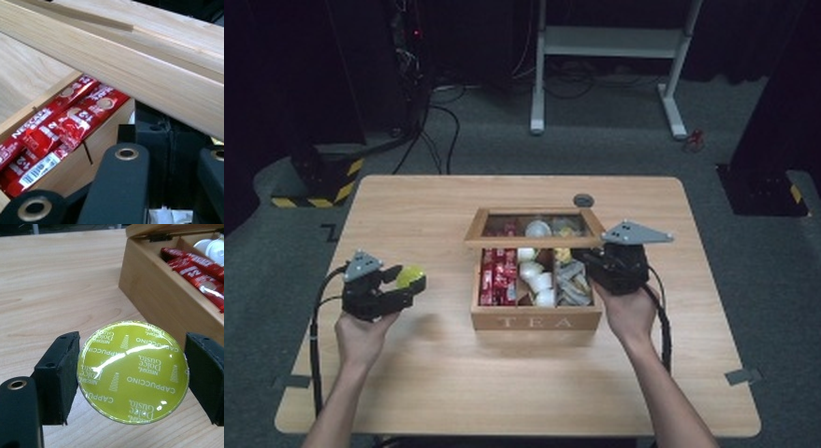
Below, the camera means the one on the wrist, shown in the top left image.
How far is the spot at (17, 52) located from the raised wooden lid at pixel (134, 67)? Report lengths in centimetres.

44.4 centimetres

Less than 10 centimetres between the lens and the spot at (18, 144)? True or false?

false

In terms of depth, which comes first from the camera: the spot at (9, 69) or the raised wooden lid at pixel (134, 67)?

the raised wooden lid at pixel (134, 67)

